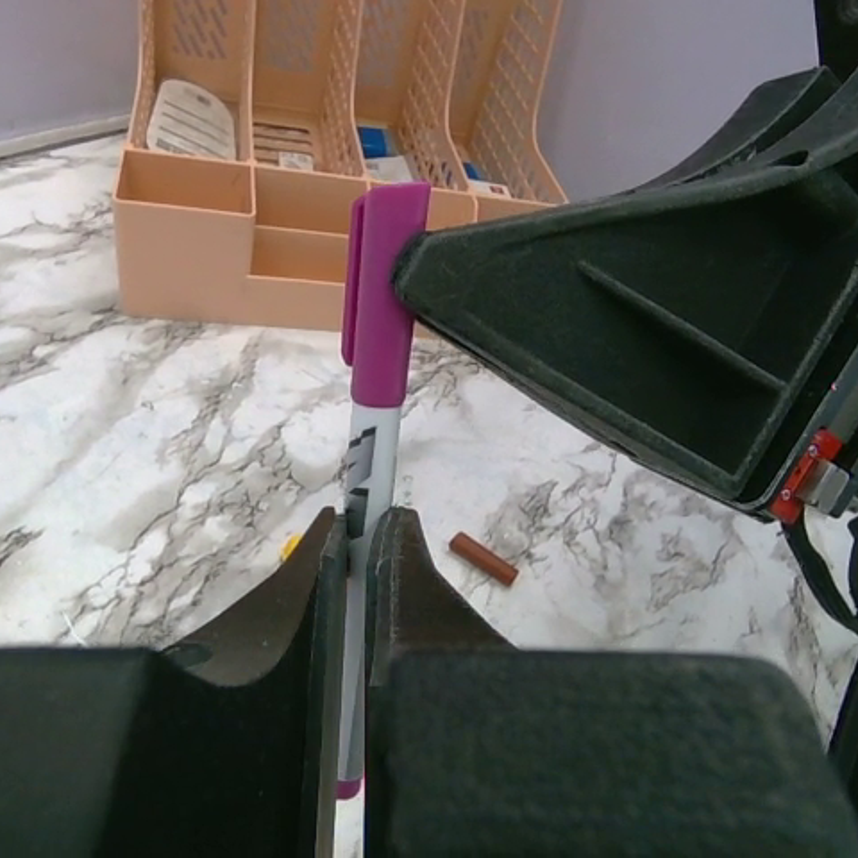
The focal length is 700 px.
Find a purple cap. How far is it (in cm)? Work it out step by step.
Pixel: (385, 269)
Edges: (365, 405), (393, 185)
Size in pixels = sqrt((393 - 365)^2 + (405 - 185)^2) = 222 px
True size ≈ 4.1 cm
Depth = focal length * true size / size in pixels = 700 * 4.1 / 222 = 12.9 cm
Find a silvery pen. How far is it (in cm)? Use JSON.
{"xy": [367, 456], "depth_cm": 13.8}
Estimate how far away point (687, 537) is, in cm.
45.8
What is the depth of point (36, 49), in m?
0.57
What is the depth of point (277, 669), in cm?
6.4
